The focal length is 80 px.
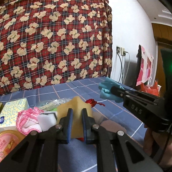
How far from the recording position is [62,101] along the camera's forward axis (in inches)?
9.96

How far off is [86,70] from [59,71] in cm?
20.7

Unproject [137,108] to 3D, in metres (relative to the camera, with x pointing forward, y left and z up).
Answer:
(0.089, -0.069, -0.028)

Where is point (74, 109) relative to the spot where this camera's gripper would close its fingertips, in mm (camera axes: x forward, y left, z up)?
(-7, 4, 6)

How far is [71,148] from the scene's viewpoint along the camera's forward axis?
13.4 cm

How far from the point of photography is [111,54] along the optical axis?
25.24 inches

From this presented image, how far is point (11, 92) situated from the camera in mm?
331

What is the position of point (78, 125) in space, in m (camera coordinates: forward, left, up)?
(0.107, 0.010, -0.057)

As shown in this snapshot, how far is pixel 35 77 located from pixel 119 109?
460mm

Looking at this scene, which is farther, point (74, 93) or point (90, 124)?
point (74, 93)

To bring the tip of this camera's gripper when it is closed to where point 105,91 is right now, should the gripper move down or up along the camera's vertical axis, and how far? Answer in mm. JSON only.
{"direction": "up", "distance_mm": 28}

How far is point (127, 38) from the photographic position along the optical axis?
76.5 centimetres

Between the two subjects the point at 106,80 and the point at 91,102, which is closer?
the point at 106,80

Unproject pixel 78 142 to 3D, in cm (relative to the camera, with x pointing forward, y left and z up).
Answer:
(15.3, 1.3, -12.8)

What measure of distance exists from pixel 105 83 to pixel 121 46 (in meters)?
0.785

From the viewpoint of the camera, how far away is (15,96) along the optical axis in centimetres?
30.7

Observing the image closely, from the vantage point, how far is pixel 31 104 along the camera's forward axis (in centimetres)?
27.2

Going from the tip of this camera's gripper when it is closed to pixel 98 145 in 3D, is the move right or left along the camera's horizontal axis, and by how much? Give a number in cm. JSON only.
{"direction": "right", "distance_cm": 2.6}

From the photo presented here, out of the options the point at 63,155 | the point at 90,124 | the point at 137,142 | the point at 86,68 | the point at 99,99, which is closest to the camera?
the point at 90,124

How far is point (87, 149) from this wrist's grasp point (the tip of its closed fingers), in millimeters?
96

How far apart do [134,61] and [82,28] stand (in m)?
0.823

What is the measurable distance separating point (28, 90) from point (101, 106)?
43.0cm

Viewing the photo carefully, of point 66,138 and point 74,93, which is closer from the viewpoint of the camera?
point 66,138

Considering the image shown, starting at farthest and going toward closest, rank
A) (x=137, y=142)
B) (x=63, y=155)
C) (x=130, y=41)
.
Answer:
1. (x=130, y=41)
2. (x=137, y=142)
3. (x=63, y=155)

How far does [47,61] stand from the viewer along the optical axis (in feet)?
1.371

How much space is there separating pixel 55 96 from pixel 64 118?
284mm

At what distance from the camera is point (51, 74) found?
463 mm
